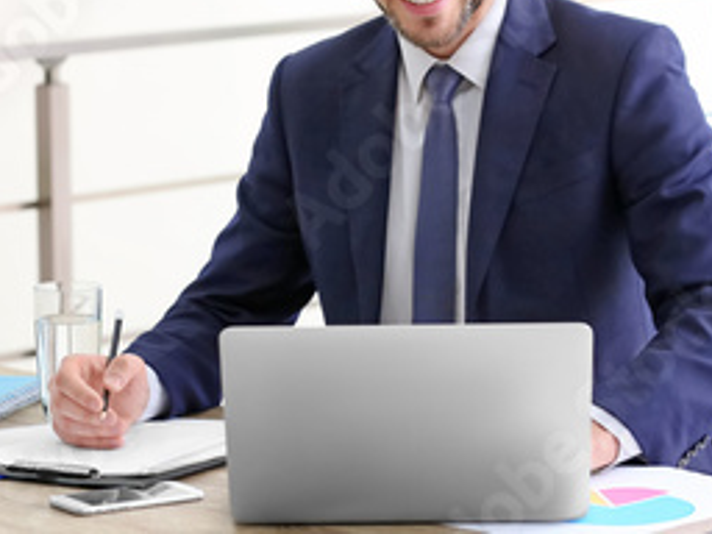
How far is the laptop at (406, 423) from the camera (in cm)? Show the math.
Edge pixels: (223, 428), (589, 421)
True span: about 30.6 cm
Span in pixels = sqrt((589 - 223)^2 + (428 - 421)^2) = 366 px
Focal length: about 3500 px
Depth = focal length * true span / span in pixels = 3500 * 30.6 / 366 = 292.6 cm
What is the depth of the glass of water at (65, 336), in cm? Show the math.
Edge pixels: (38, 282), (45, 411)
True span: about 12.4 cm
Span in pixels = sqrt((45 - 38)^2 + (411 - 282)^2) = 129 px
Depth = focal length * true span / span in pixels = 3500 * 12.4 / 129 = 336.4 cm
